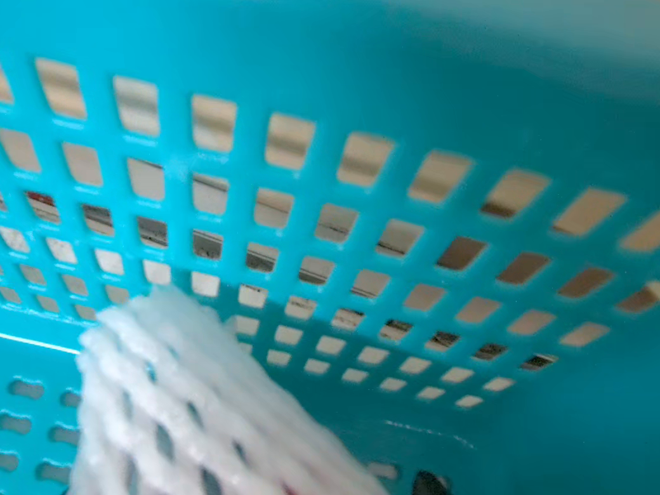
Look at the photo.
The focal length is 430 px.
- distance from camera to the spot at <50, 139>: 6.1 centimeters
- farther of the spot at <71, 461> and the spot at <75, 208>: the spot at <71, 461>
- the spot at <237, 324> camera depth: 10.2 centimeters
- further back: the spot at <551, 492> or the spot at <194, 194>: the spot at <551, 492>
- spatial distance the spot at <75, 208> to the spot at <194, 194>: 2.5 centimeters
- the spot at <63, 337> camera depth: 11.2 centimeters
- distance the spot at <71, 461> to the spot at <551, 492>: 12.9 centimeters
- the spot at <50, 139> to the spot at <237, 324> dist: 5.7 centimeters
